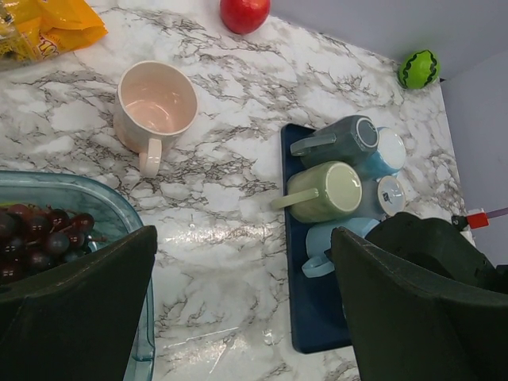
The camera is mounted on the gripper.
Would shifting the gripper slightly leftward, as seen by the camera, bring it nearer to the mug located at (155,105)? yes
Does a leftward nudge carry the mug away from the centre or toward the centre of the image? away from the centre
